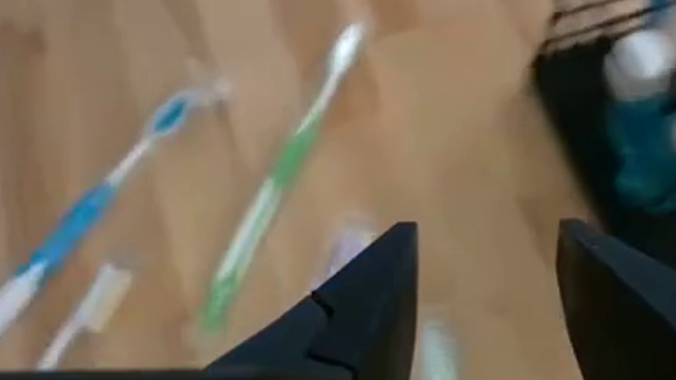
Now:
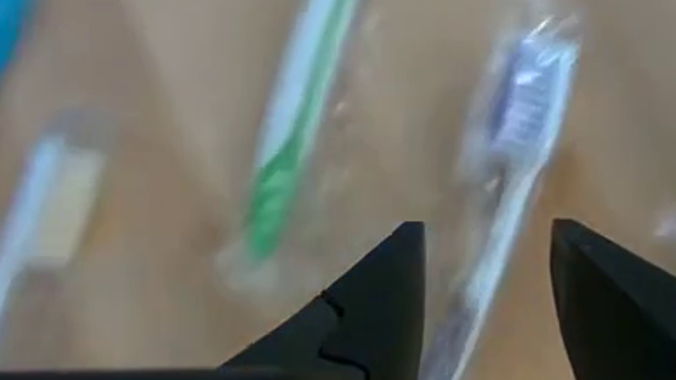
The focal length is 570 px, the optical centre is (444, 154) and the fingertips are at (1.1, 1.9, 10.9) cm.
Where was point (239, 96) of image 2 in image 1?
[210, 247]
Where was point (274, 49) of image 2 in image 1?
[232, 226]
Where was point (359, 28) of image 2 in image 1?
[274, 220]
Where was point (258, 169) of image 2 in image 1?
[215, 283]
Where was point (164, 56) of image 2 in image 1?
[175, 227]
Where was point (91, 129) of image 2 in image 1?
[129, 261]
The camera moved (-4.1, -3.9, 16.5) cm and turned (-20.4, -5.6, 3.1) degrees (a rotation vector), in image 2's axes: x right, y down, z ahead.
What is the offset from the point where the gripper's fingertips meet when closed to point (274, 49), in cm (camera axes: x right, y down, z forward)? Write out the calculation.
Same point in image 1: (232, 226)
Lens distortion: small, but the shift is too small to rely on once the turn is undone
Depth ~ 14.9 cm
Right of the camera = (x - centre x) * depth / focal length = (274 - 444) * 14.9 / 570 = -4.4 cm
Down from the camera = (y - centre y) * depth / focal length = (49 - 154) * 14.9 / 570 = -2.7 cm
From the fingertips = (right, down, depth) - fingertips = (-4.4, -2.7, 14.9) - (1.1, 1.9, 10.9) = (-5.5, -4.6, 4.0) cm
If I closed now, would that point be between the fingertips? no
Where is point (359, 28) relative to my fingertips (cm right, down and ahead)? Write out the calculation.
Same point in image 1: (274, 220)
Lens distortion: small
Without the rotation = (274, 220) rotated by (20.4, 5.6, -3.1) degrees = (329, 23)
Parallax in x = 329 - 359 = -30 px
Pixels from centre = 329 - 444 = -115 px
Depth = (focal length * move right - pixels from centre * move ahead) / parallax = (570 * (-4.1) - (-115) * 16.5) / (-30) = (-2337 - (-1897.5)) / (-30) = -439.5 / (-30) = 14.7 cm
Right of the camera = (x - centre x) * depth / focal length = (359 - 444) * 14.7 / 570 = -2.2 cm
Down from the camera = (y - centre y) * depth / focal length = (28 - 154) * 14.7 / 570 = -3.2 cm
From the fingertips = (right, down, depth) - fingertips = (-2.2, -3.2, 14.7) - (1.1, 1.9, 10.9) = (-3.3, -5.1, 3.8) cm
If I closed now, would that point be between the fingertips? no
